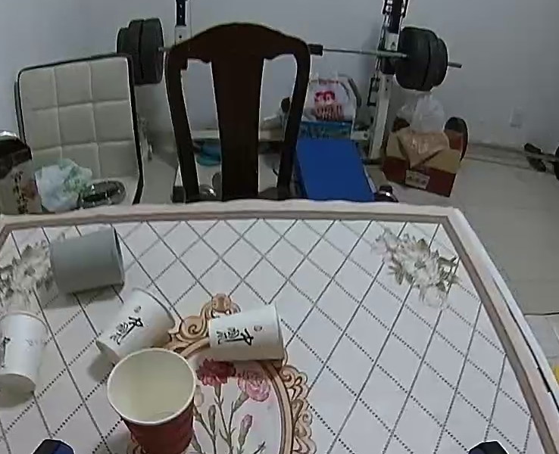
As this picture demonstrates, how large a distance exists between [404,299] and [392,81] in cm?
186.2

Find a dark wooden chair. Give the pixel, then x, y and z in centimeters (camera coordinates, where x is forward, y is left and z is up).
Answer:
(239, 101), at (137.5, 11.6, 38.3)

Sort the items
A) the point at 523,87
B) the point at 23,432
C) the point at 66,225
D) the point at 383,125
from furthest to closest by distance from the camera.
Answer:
the point at 523,87 > the point at 383,125 > the point at 66,225 > the point at 23,432

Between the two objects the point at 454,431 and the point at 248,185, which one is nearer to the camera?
the point at 454,431

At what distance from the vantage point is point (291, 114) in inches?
56.47

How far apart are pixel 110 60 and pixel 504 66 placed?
227.0 cm

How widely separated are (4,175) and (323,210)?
0.87 m

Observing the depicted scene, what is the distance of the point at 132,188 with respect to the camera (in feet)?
4.89

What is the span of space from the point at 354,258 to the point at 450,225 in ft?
0.78

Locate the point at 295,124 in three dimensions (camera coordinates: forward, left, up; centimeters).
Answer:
(144.8, -4.9, 32.4)

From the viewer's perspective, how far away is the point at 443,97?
264.0cm

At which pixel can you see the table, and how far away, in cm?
(349,403), 53.6 cm

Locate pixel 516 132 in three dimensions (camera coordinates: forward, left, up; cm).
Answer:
(282.2, -157.6, 69.0)

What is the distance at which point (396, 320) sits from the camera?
0.65m

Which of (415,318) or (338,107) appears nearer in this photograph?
(415,318)

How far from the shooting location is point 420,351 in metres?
0.61

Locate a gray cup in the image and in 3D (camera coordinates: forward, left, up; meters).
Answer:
(85, 261), at (0.628, 0.275, -0.042)

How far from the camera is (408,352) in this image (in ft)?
1.99

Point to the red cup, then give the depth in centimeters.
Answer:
(156, 403), 41.5 centimeters

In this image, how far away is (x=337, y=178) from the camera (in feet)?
6.43

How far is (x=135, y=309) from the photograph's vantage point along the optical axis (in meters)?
0.56
